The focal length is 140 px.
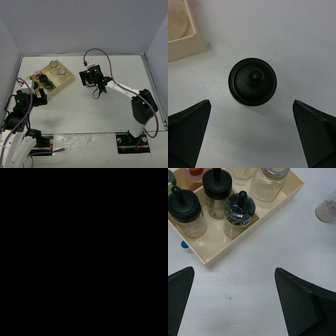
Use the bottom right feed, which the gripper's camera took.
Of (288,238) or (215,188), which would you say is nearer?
(215,188)

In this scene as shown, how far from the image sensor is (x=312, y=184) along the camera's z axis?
0.475 metres

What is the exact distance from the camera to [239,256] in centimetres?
35.9

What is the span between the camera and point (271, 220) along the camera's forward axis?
0.406 meters

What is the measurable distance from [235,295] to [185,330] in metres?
0.135

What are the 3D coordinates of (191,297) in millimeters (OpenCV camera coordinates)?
(-142, 108, 308)

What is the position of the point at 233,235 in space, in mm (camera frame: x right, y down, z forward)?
(-46, -40, 333)

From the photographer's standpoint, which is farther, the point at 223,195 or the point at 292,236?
the point at 292,236

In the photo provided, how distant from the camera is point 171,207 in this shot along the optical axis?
236mm

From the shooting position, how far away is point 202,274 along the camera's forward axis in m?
0.327

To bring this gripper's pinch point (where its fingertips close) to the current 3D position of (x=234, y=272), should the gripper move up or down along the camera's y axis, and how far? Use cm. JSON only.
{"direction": "down", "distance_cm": 3.3}

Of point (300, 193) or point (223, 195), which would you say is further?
point (300, 193)

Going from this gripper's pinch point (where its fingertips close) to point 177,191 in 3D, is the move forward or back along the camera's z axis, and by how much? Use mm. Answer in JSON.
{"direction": "forward", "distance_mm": 63}

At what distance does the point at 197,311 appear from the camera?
304 mm

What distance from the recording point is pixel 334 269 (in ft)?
1.334

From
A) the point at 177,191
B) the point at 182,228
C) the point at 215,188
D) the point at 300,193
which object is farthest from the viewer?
the point at 300,193

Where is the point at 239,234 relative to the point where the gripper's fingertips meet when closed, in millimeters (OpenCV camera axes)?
(-12, -61, 181)

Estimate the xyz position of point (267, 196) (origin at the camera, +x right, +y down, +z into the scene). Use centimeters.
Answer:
(4.0, -14.7, 36.7)

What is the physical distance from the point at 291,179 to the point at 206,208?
243 mm

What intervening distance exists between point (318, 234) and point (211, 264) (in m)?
0.325

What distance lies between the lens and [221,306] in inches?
12.52

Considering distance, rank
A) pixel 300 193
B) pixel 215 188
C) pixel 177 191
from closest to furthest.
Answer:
pixel 177 191 < pixel 215 188 < pixel 300 193

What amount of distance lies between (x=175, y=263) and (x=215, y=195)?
189 mm

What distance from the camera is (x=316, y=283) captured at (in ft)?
1.261

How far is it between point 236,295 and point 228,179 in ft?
0.861

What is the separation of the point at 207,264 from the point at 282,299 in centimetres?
20.5

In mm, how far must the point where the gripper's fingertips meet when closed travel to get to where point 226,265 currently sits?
203
